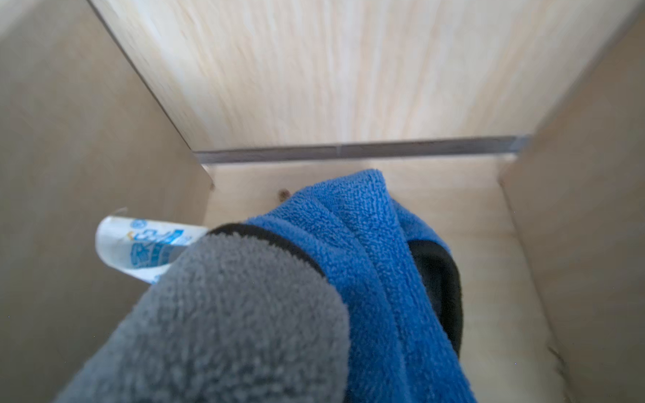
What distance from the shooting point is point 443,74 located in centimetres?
10.3

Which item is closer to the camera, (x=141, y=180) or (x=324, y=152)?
(x=141, y=180)

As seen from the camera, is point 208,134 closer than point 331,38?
No

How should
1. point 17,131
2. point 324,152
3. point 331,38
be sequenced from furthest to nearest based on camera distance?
1. point 324,152
2. point 331,38
3. point 17,131

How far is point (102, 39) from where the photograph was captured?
0.273 feet

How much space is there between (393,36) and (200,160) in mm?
132

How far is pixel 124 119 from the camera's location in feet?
0.306

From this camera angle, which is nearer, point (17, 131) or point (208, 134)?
point (17, 131)

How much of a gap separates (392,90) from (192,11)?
8.1 cm

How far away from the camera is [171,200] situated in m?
0.121

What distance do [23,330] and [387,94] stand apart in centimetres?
14.4

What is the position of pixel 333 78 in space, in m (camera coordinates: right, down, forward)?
(0.004, -0.048, 0.104)

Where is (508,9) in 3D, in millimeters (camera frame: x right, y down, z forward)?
(60, -58, 84)

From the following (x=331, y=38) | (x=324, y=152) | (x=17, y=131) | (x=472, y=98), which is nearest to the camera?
(x=17, y=131)

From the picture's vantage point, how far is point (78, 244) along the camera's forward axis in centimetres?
7.5

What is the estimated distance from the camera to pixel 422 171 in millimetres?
154

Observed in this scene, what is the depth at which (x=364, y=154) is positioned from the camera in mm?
158

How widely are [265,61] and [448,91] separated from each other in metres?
0.078

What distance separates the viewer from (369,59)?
3.84 inches

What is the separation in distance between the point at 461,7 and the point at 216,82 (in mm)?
95

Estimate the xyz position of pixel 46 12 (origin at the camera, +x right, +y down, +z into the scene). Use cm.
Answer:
(-8.2, -5.2, 6.7)

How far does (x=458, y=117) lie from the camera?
12.1 centimetres

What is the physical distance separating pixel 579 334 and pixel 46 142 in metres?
0.196
